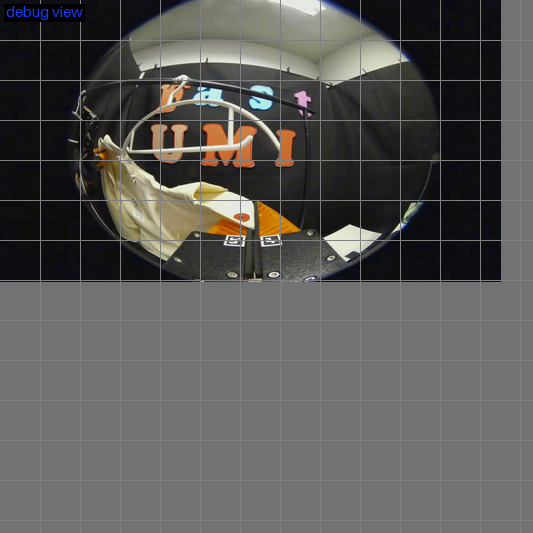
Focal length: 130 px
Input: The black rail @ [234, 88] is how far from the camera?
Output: 11.7 in.
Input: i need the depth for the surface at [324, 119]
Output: 43.4 in.
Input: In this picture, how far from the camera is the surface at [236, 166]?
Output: 35.6 in.
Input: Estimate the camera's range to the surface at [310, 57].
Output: 69.3 in.
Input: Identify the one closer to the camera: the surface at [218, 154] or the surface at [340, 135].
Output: The surface at [218, 154].
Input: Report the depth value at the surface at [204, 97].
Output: 33.8 in.
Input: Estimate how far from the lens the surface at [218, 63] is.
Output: 35.8 in.
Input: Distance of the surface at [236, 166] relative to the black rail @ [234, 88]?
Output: 27.8 in.
